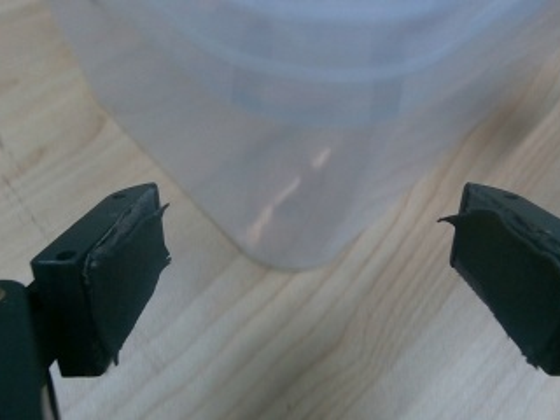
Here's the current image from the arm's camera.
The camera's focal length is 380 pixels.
(1) How far does the camera sit from the point at (14, 200)?
Solution: about 165 mm
(2) Range to the point at (315, 308)?
Solution: about 145 mm
(3) Guess how far the point at (212, 198) is from the lens.
Solution: about 168 mm
(4) how far past the point at (252, 310) is the point at (434, 203), depth-wise
Solution: about 31 mm
(5) How far does the point at (380, 245) lie from the point of view of this shot?
Solution: about 161 mm
(6) What's the distance to the point at (275, 384) from the camera position?
Solution: about 131 mm
(7) What's the as-the-crow-flies distance from the point at (14, 200) to the point at (434, 203)?
Solution: about 188 mm
